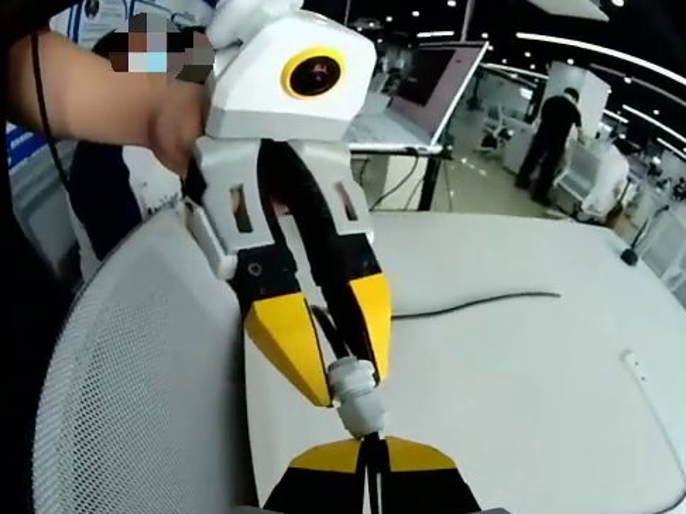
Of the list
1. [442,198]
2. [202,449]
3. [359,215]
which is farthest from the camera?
[442,198]

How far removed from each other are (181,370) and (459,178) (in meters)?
3.35

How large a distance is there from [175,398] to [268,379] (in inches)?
4.14

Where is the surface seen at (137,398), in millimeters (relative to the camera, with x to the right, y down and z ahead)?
(-172, 108, 183)

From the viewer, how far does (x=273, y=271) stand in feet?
0.39

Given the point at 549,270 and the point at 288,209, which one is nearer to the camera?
the point at 288,209

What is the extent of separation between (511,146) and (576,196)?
1.67 m

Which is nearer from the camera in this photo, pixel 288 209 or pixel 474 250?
pixel 288 209

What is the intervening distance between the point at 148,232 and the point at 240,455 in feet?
0.79

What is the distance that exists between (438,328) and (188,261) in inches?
12.53

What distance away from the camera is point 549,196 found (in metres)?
2.69

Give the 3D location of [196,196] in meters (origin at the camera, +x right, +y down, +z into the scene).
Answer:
(-0.067, -0.029, 0.126)

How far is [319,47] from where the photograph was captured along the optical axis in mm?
108

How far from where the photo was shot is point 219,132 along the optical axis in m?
0.12

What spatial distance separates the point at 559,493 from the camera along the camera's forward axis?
0.18 meters

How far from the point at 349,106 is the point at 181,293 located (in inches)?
9.90

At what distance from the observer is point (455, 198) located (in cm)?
264.4

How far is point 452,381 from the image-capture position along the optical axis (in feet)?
0.99

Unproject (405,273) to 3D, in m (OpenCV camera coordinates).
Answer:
(0.097, 0.024, 0.456)

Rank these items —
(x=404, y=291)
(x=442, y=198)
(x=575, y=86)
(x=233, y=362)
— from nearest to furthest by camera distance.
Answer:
(x=233, y=362) → (x=404, y=291) → (x=442, y=198) → (x=575, y=86)

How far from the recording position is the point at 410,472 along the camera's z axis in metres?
0.07

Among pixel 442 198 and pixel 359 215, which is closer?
pixel 359 215

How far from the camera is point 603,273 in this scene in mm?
534
